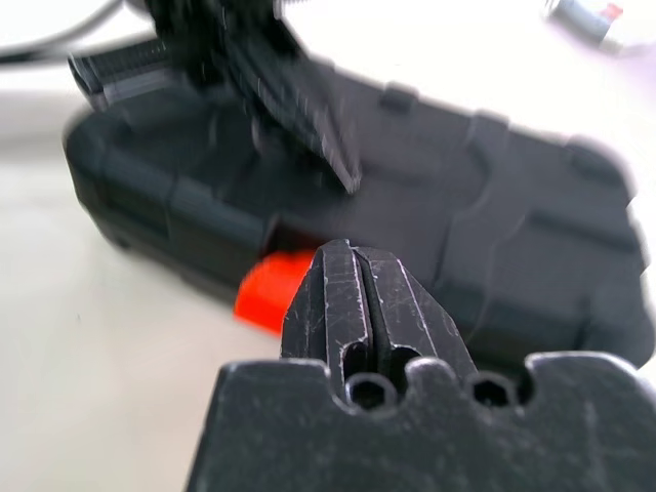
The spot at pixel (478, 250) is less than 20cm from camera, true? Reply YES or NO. YES
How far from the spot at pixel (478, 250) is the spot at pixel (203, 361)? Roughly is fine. around 12cm
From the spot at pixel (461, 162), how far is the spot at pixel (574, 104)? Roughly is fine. around 26cm
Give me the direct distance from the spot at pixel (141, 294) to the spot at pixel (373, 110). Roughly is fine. around 14cm
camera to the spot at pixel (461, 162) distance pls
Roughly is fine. around 18cm
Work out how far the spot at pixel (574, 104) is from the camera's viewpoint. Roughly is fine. around 37cm
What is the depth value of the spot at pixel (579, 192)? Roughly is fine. around 18cm
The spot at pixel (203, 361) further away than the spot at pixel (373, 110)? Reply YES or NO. NO
